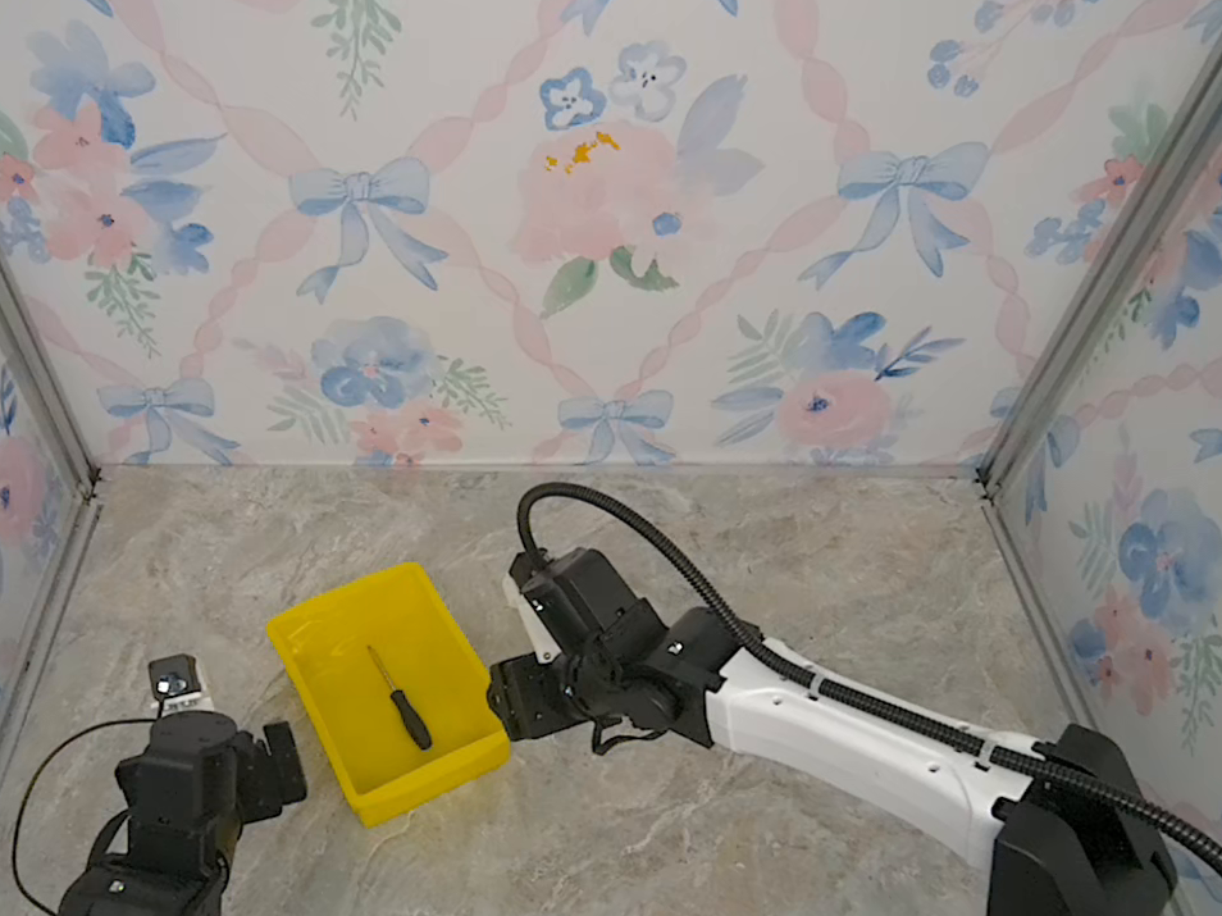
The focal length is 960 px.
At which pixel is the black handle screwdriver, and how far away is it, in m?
(416, 727), 0.977 m
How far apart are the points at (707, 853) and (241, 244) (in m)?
0.786
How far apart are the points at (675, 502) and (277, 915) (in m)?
0.669
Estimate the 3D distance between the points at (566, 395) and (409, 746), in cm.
47.7
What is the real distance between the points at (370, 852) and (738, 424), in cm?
69.2
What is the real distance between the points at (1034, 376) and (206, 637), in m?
1.012
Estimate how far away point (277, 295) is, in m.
1.069
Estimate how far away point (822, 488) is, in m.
1.213
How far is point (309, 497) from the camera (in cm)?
120.0
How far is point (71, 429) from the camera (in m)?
1.194
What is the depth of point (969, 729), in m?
0.514
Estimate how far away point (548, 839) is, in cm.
92.2
